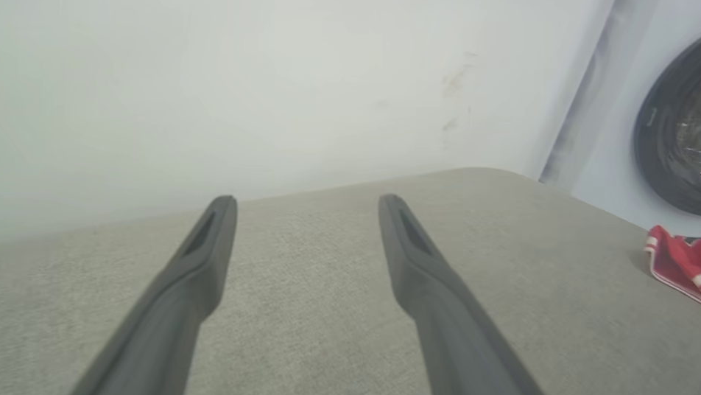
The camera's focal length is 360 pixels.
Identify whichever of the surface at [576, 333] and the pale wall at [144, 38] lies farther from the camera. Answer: the pale wall at [144, 38]
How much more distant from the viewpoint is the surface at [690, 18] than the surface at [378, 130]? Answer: 0.129 m
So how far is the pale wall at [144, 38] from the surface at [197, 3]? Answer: 0.075 m
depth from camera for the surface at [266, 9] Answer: 0.449 m
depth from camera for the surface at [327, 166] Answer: 0.625 m
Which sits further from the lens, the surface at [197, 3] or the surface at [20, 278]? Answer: the surface at [197, 3]
